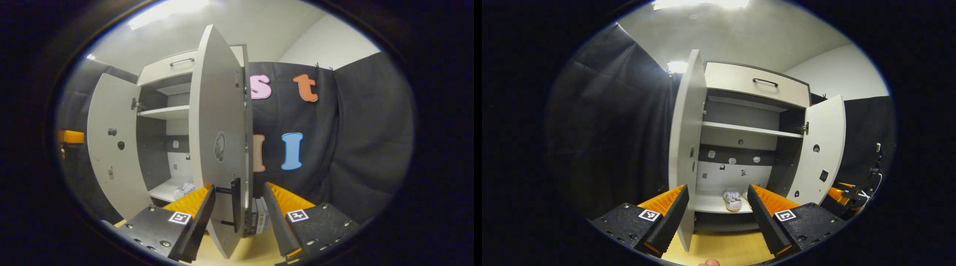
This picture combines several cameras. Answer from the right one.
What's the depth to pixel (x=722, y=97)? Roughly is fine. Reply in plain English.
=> Roughly 574 mm.
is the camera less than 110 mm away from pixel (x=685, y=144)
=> no
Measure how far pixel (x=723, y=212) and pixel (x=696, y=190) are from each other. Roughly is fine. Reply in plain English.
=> roughly 268 mm
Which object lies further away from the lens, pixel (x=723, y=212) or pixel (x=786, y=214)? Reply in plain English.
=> It's pixel (x=723, y=212).
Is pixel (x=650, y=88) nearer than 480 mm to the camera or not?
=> no
